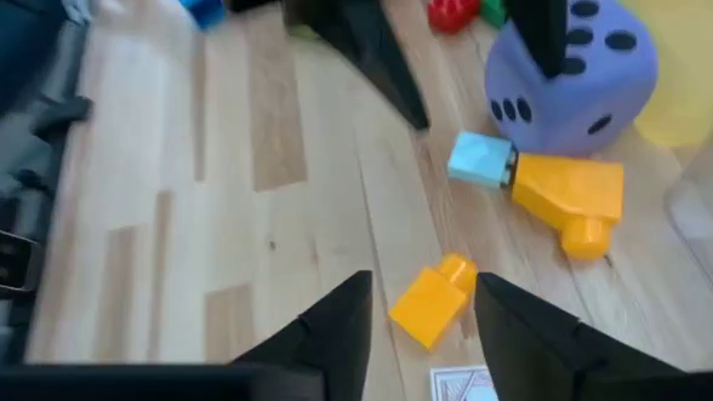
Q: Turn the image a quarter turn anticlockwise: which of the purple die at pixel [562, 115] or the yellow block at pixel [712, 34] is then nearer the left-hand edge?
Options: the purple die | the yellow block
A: the yellow block
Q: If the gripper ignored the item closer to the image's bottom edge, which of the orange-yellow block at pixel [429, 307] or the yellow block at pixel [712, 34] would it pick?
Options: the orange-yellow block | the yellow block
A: the yellow block
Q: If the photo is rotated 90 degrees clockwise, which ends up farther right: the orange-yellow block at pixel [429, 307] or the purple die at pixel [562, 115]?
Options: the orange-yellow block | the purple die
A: the purple die
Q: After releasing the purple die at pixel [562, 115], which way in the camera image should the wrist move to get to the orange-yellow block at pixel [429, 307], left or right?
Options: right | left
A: left
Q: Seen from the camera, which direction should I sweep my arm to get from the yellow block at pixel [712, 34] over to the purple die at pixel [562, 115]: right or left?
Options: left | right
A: left
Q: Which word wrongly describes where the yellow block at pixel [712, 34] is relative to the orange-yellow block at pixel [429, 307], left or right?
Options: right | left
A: left
